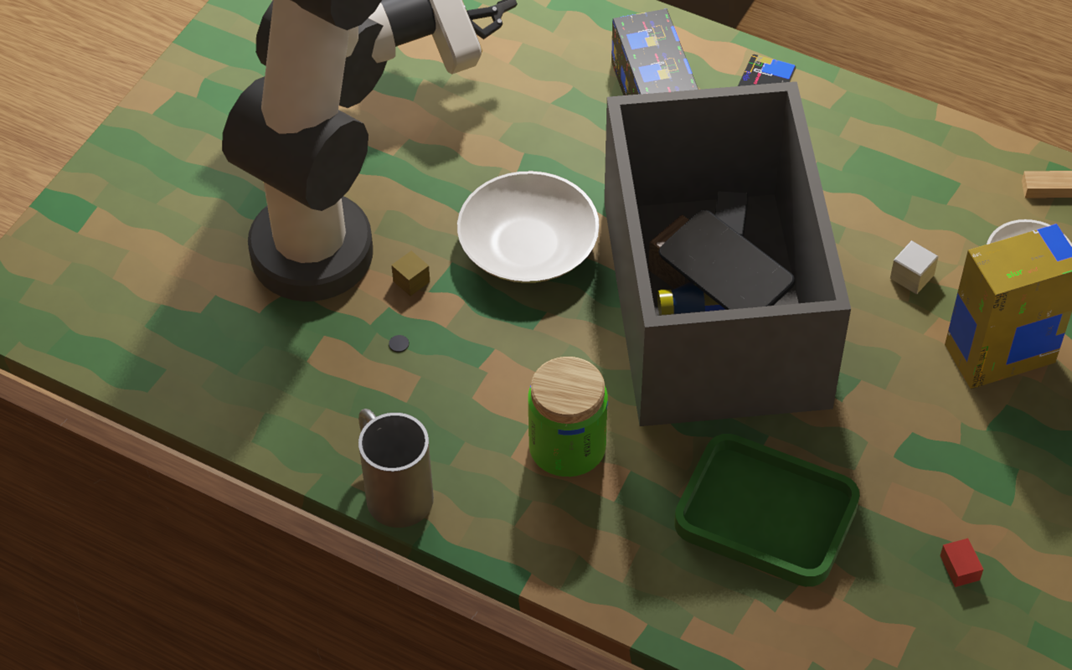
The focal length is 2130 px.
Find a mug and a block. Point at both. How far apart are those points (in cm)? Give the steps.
Mug: pixel (400, 486), depth ≈ 204.9 cm
Block: pixel (914, 267), depth ≈ 225.4 cm
Difference in the image plane ≈ 57.2 cm
Depth difference = 225.4 − 204.9 = 20.5 cm
Distance = √(difference in the image plane² + depth difference²) = √(57.2² + 20.5²) = 60.8 cm
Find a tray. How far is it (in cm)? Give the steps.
Position in the image: (767, 509)
Edge pixels: (690, 479), (843, 539)
Apparent span = √((843 − 690)² + (539 − 479)²) = 164 px
Actual span ≈ 16.1 cm
Distance = focal length × actual span ÷ apparent span = 2130 × 16.1 ÷ 164 = 209.1 cm
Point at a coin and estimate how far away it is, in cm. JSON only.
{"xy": [399, 343], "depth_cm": 224.1}
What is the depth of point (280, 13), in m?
2.046
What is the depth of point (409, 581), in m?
1.696
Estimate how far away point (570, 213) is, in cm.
233.0
